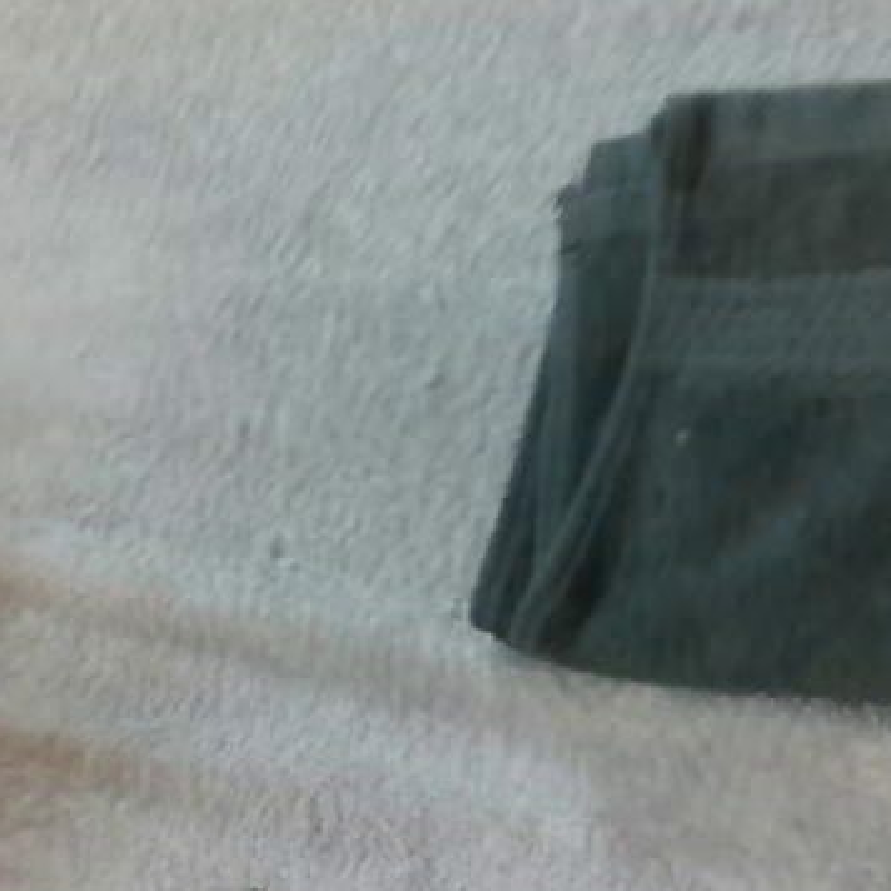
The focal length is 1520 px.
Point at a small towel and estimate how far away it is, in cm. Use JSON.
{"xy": [814, 469], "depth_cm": 39.9}
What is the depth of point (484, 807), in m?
0.42
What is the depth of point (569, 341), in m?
0.44
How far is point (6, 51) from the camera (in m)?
0.59
